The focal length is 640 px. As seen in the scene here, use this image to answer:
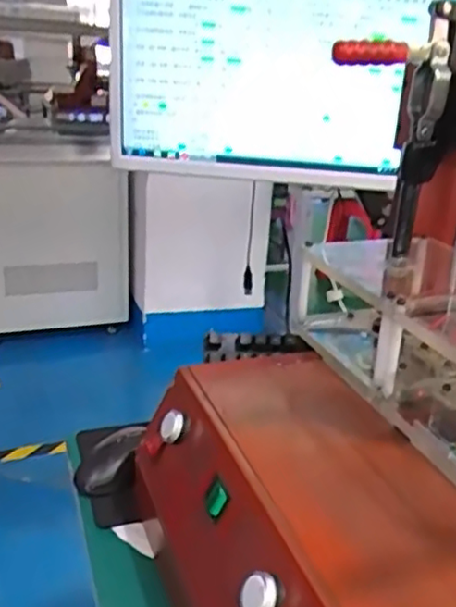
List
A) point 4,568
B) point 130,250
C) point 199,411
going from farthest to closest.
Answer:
1. point 130,250
2. point 4,568
3. point 199,411

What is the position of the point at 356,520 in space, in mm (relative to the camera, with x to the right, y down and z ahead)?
(85, 144, 425)

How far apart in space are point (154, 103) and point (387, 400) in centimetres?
46.1

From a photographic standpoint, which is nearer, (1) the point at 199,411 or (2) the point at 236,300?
(1) the point at 199,411

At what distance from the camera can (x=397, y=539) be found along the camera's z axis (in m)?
0.412

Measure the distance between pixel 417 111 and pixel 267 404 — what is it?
28.1 centimetres

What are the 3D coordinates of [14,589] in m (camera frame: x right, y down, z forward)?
(-0.520, 0.698, 1.595)

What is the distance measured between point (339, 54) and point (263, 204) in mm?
1696

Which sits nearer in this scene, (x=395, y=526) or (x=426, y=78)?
(x=395, y=526)

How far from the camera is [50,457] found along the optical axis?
2.074m

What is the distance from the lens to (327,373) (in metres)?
0.628

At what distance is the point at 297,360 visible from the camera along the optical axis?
64.7 centimetres

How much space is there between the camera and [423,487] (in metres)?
0.466

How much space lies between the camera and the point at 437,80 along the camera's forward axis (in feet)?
1.566

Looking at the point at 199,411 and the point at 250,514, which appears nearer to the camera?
the point at 250,514

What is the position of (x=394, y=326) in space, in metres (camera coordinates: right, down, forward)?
(0.124, 0.017, 0.476)

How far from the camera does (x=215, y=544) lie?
46.9cm

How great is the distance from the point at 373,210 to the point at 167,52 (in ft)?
1.132

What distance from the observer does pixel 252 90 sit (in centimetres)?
77.4

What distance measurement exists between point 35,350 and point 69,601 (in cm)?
149.3

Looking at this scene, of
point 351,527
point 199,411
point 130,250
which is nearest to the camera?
point 351,527

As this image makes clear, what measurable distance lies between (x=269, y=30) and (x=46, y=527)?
1.520 meters

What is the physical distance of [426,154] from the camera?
0.506 meters
